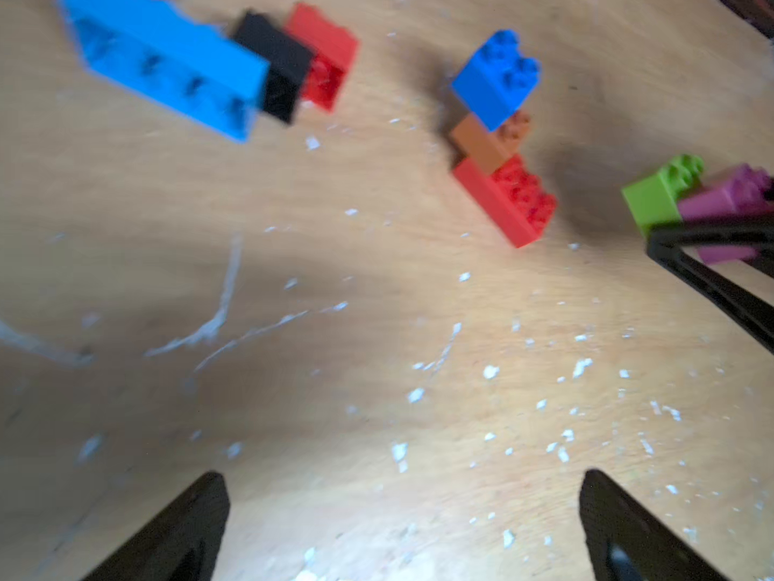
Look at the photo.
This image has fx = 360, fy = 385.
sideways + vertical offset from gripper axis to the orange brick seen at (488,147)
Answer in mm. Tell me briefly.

About 51 mm to the right and 60 mm up.

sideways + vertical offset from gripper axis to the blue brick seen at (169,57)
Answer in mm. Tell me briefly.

About 84 mm to the left and 97 mm up.

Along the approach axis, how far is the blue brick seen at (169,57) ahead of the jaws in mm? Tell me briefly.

Approximately 94 mm.

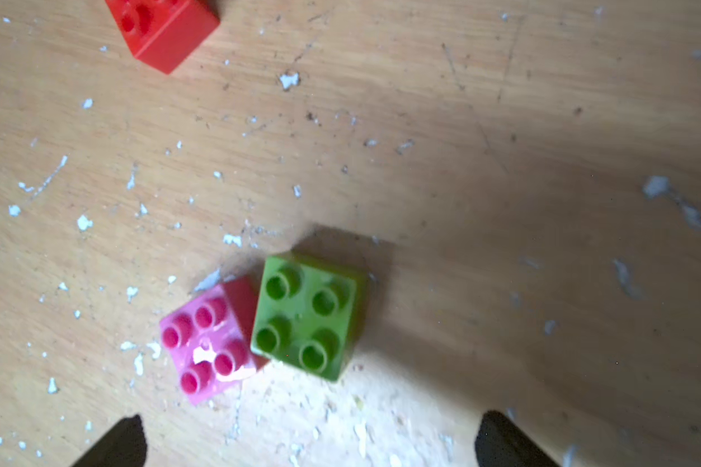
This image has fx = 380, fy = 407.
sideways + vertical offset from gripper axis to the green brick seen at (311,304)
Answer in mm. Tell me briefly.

About 3 mm to the right and 15 mm up.

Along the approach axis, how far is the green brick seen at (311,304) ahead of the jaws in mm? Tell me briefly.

Approximately 31 mm.

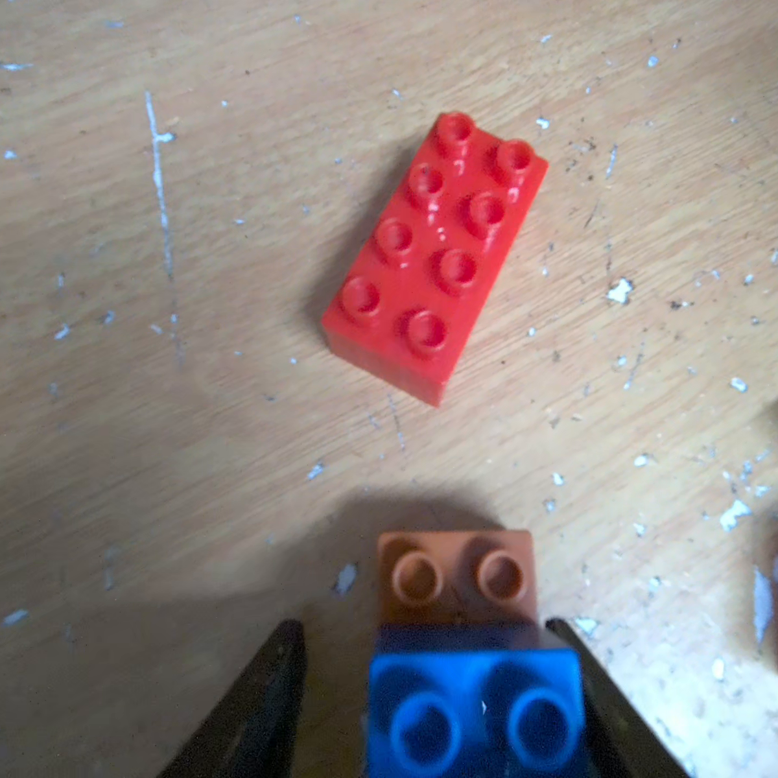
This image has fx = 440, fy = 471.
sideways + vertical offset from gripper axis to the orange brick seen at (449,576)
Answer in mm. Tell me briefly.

About 7 mm to the right and 20 mm up.

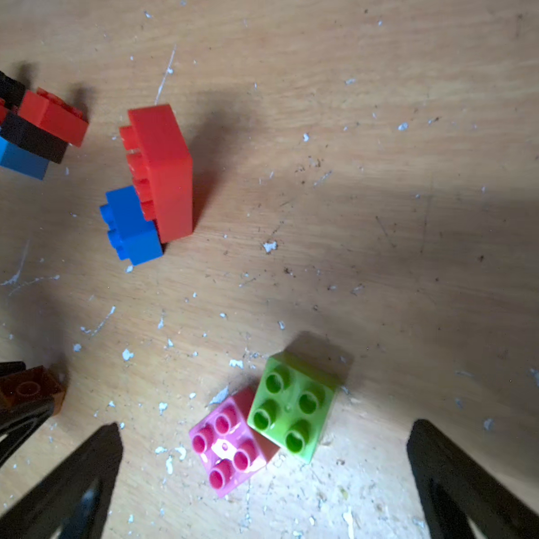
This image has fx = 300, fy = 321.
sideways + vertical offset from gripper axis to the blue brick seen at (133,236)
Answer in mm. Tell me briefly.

About 67 mm to the left and 29 mm up.

